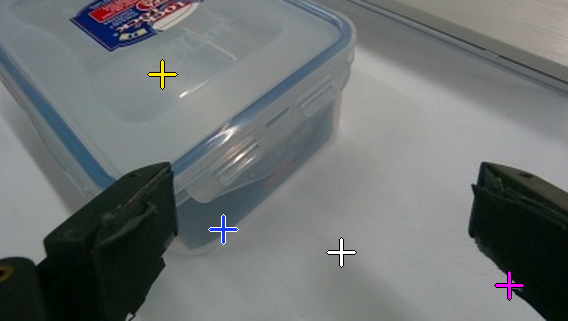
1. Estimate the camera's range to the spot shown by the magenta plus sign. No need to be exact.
around 14 centimetres
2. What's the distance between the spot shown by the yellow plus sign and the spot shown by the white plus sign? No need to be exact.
around 11 centimetres
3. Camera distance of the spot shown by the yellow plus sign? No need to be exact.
around 14 centimetres
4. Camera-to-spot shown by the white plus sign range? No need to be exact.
around 16 centimetres
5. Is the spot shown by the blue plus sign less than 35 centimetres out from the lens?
yes
